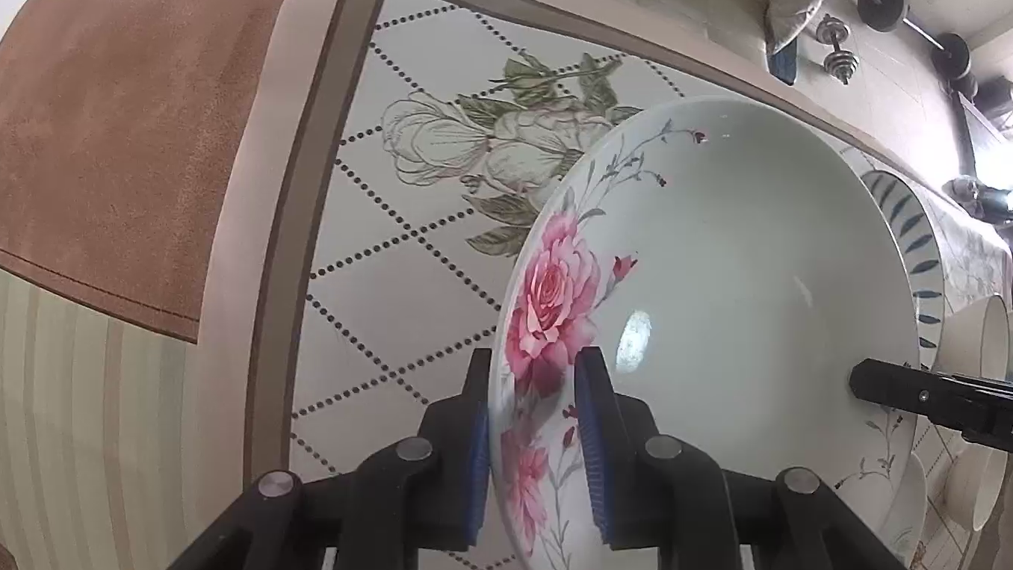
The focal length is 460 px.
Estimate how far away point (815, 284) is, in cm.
16.5
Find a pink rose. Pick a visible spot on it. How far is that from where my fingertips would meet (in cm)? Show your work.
Where the fingertips would meet: pixel (532, 360), depth ≈ 13.1 cm
Pink rose: pixel (549, 324), depth ≈ 11.7 cm
Ahead = object depth - fingertip depth = 11.7 - 13.1 = -1.4 cm
Right of the fingertips ≈ 0.4 cm
Down from the fingertips ≈ -1.3 cm
Distance = √(ahead² + right² + down²) = √((-1.4)² + 0.4² + (-1.3)²) = 2.0 cm
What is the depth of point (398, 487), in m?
0.065
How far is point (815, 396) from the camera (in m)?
0.161
